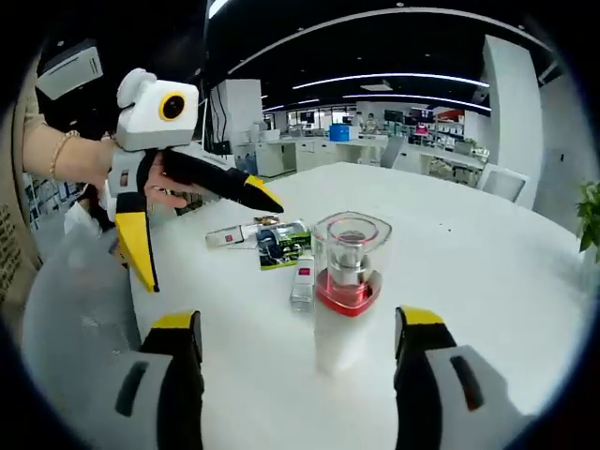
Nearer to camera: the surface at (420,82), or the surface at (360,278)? the surface at (360,278)
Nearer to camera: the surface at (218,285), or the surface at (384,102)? the surface at (218,285)
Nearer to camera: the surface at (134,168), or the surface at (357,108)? the surface at (134,168)
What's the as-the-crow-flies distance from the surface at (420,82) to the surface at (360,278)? about 6.067 meters
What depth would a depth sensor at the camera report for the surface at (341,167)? about 1.040 meters
